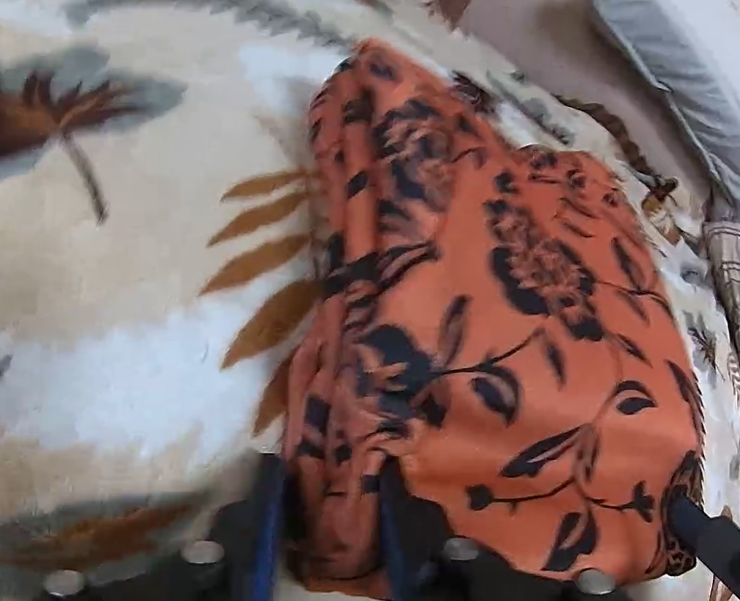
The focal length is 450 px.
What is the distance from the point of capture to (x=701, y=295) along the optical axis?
620 millimetres

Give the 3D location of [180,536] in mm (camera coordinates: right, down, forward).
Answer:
(-48, 60, 98)

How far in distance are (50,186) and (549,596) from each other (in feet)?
0.60

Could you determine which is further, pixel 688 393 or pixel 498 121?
pixel 498 121

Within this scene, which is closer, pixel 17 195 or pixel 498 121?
pixel 17 195

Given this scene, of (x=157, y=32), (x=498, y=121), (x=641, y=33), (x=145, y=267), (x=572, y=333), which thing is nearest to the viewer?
(x=145, y=267)

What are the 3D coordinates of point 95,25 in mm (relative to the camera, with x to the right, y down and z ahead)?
(-143, -159, 182)

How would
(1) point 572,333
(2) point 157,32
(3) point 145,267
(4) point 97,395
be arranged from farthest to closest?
1. (2) point 157,32
2. (1) point 572,333
3. (3) point 145,267
4. (4) point 97,395

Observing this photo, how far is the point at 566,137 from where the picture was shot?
0.53 m

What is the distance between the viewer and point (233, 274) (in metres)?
0.15

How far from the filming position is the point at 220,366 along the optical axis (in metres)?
0.13

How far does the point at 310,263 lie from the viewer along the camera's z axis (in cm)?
17.3

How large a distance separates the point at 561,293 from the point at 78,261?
178mm

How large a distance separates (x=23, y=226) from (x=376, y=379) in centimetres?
12.1

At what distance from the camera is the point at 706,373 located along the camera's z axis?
1.534ft

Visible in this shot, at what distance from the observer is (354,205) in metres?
0.16

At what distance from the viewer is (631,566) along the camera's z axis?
141 mm

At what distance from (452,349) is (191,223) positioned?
3.90 inches

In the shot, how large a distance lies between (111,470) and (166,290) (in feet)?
0.19

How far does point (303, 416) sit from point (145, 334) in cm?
5.3

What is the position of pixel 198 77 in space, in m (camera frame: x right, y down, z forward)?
(-0.083, -0.116, 0.197)

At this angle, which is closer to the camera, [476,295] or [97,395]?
[97,395]

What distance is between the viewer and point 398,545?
3.22 inches
